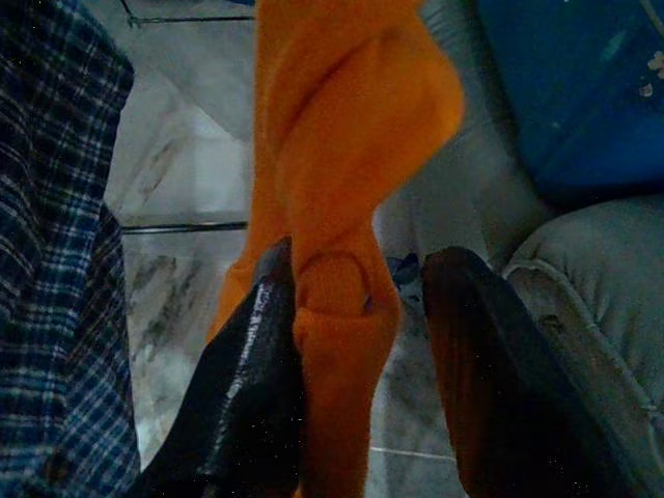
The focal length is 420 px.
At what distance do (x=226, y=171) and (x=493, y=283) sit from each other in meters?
0.846

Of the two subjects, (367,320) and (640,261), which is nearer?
(367,320)

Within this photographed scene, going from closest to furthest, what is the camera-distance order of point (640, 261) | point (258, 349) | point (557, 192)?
point (258, 349)
point (640, 261)
point (557, 192)

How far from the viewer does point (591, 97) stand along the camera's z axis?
286 millimetres

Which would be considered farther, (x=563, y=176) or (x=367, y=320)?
(x=563, y=176)

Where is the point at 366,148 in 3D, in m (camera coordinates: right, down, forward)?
(0.006, -0.015, 0.066)

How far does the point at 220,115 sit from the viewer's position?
3.008 ft

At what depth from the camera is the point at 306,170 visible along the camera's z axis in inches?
2.65

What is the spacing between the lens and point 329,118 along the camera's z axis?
65 millimetres

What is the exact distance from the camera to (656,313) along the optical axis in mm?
250

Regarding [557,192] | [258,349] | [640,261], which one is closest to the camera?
[258,349]

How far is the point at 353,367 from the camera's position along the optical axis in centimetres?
6.6

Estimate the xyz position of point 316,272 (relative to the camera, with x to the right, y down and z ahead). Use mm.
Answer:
(-2, 4, 67)

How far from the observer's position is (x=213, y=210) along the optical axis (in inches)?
32.94

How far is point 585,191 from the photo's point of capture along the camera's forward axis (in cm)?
31.6

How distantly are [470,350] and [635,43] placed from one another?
0.276 m

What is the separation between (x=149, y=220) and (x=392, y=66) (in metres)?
0.842

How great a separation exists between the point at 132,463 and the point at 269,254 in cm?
31.3

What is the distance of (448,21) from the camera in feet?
1.586

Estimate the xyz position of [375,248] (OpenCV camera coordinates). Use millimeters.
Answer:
(7, 1, 72)

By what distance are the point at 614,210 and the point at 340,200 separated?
1.017ft

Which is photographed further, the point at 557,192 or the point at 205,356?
the point at 557,192
